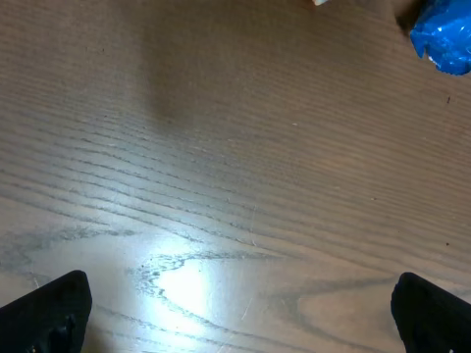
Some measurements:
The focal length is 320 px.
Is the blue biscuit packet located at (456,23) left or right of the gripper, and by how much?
12.6cm to the right.

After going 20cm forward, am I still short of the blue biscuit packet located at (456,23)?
No.

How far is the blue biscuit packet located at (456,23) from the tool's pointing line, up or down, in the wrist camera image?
7.2cm up.

